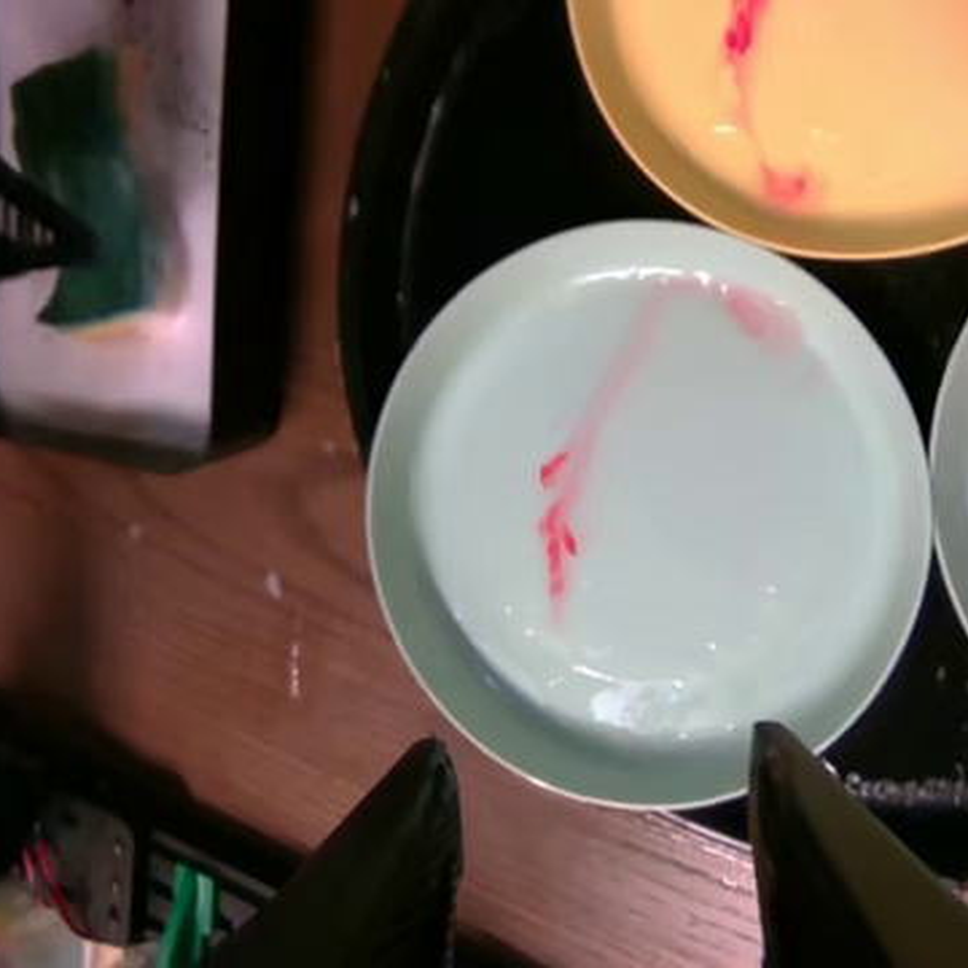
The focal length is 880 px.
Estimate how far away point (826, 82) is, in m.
0.258
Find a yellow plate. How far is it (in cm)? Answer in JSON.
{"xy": [947, 108], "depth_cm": 24.5}
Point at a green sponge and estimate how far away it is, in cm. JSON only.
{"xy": [68, 125], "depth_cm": 37.8}
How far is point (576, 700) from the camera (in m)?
0.300
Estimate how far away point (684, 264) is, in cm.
28.4
